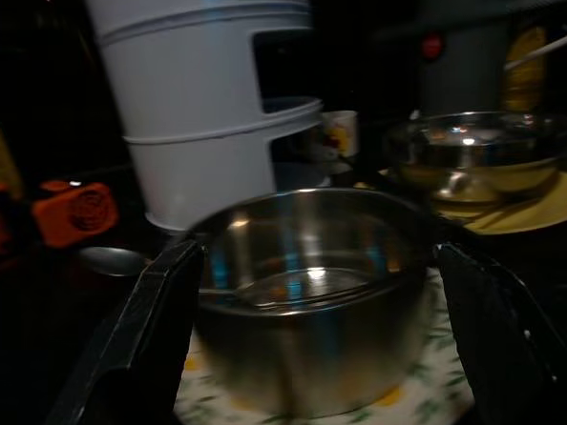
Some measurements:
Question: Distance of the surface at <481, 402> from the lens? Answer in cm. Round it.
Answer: Approximately 8 centimetres

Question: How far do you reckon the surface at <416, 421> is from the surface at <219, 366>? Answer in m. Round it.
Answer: Approximately 0.09 metres

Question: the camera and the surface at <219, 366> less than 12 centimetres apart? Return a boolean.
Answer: False

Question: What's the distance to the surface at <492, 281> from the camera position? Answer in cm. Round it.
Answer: Approximately 8 centimetres

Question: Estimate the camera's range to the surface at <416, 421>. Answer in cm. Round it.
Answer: Approximately 17 centimetres

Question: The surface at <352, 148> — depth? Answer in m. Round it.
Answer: Approximately 0.55 metres

